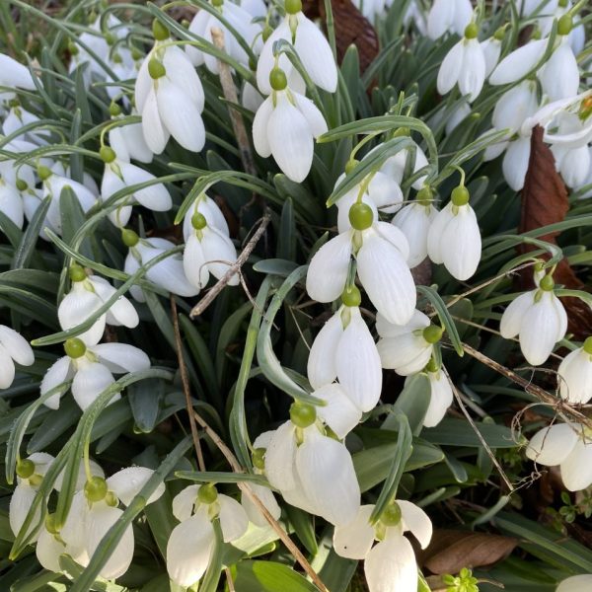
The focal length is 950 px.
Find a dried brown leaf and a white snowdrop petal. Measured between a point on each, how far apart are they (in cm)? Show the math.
Dried brown leaf: at (464, 551), depth ≈ 28.8 cm
White snowdrop petal: at (359, 363), depth ≈ 22.7 cm
Difference in the image plane ≈ 7.1 cm
Depth difference = 28.8 - 22.7 = 6.1 cm
Straight-line distance = √(difference in the image plane² + depth difference²) = √(7.1² + 6.1²) = 9.4 cm
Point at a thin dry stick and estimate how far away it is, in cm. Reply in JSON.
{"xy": [186, 385], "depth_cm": 27.4}
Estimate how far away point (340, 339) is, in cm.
23.0
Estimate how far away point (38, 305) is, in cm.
30.5
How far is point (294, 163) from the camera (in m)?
0.257
